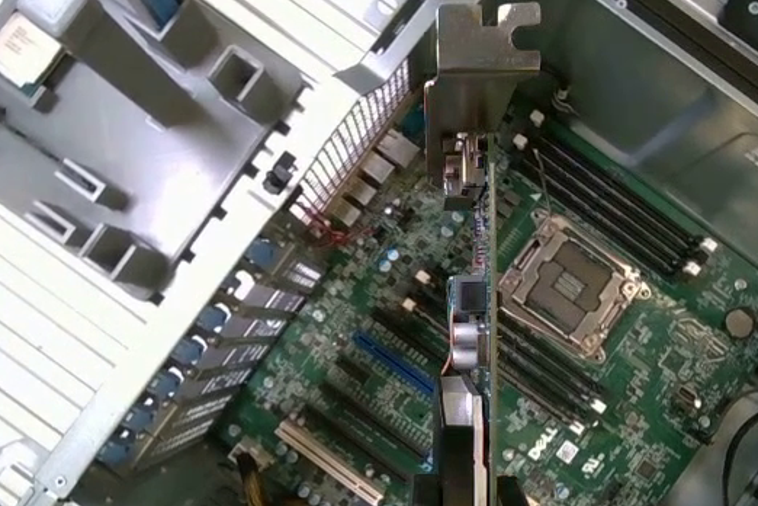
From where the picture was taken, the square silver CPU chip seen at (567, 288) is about 40.1 cm away.
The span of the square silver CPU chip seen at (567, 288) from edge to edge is 8.2 cm.
